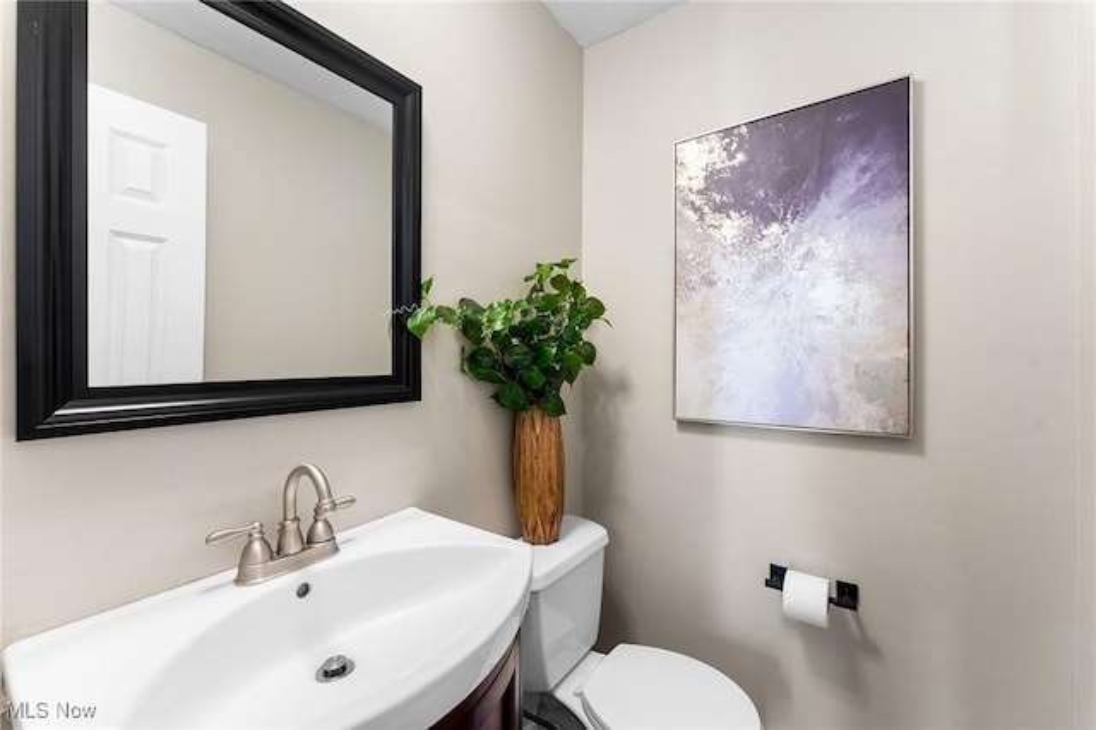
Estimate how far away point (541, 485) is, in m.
1.271
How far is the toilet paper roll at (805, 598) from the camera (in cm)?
117.4
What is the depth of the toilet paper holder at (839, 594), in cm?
120.1
